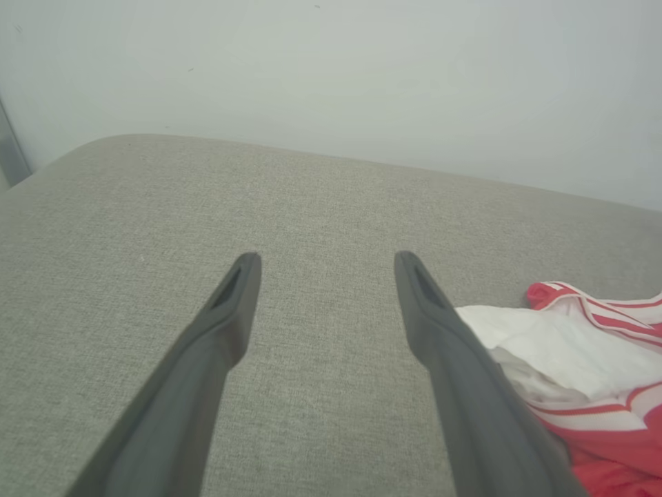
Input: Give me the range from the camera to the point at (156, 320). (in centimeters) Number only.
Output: 22.9
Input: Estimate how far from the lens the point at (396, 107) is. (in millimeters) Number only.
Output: 566
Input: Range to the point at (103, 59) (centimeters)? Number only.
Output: 56.4
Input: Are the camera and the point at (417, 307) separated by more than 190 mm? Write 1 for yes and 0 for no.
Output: 0
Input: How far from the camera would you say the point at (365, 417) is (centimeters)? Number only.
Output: 19.8
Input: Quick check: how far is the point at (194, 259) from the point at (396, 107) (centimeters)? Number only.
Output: 44.4
